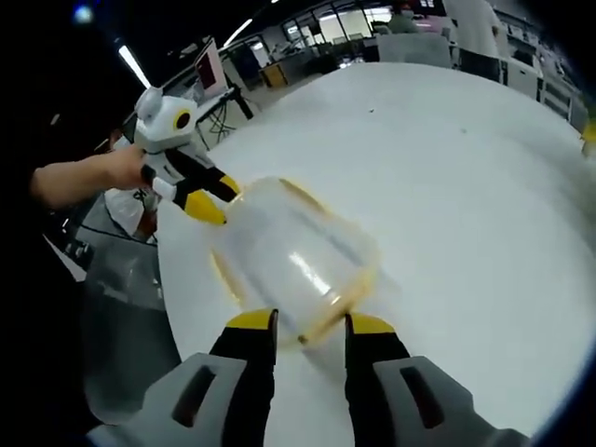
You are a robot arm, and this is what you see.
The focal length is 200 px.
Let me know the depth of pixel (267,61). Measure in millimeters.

3753 mm

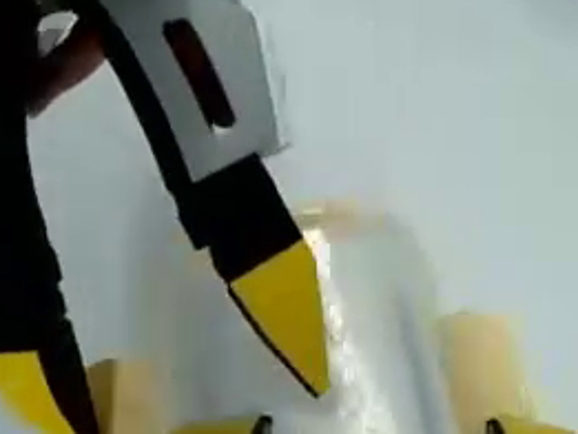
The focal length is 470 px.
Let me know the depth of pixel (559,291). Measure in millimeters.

225 mm

